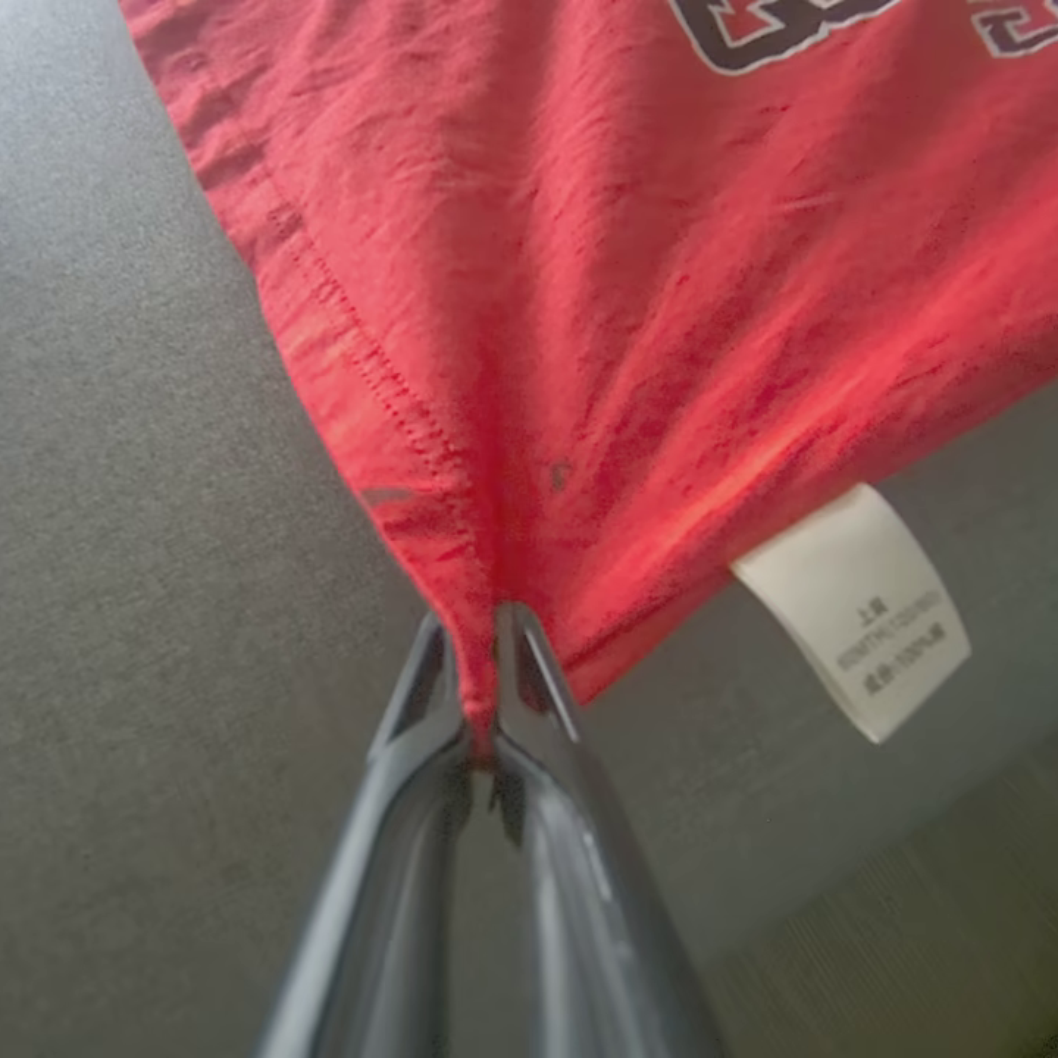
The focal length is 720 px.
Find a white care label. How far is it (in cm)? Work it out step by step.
Position in the image: (855, 610)
Endpoints: (799, 522), (933, 694)
Size in pixels = √((933 − 799)² + (694 − 522)²) = 218 px
Physical size ≈ 3.1 cm
Distance = focal length × physical size / size in pixels = 720 × 3.1 / 218 = 10.2 cm
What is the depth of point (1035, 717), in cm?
16.3
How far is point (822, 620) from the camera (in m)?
0.102
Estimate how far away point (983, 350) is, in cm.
12.9
